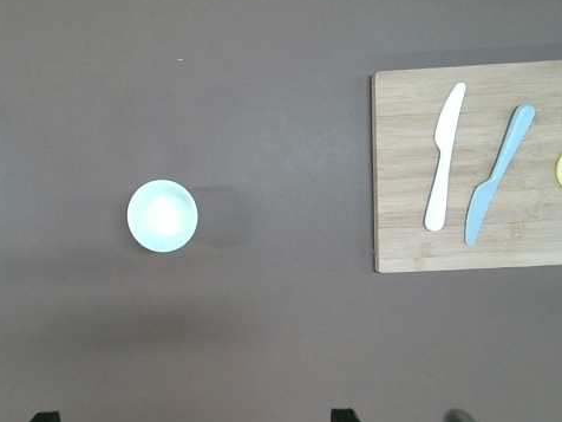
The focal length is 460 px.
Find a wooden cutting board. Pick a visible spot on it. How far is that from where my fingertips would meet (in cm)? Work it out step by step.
Where the fingertips would meet: pixel (195, 416), depth ≈ 16.4 cm
Wooden cutting board: pixel (536, 225), depth ≈ 54.9 cm
Forward = object depth − fingertip depth = 54.9 − 16.4 = 38.5 cm
Right of the fingertips ≈ 38.7 cm
Down from the fingertips ≈ -9.0 cm
Total distance = √(forward² + right² + down²) = √(38.5² + 38.7² + (-9.0)²) = 55.3 cm
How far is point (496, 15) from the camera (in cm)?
53.2
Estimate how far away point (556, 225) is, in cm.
54.8
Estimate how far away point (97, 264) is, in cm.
58.1
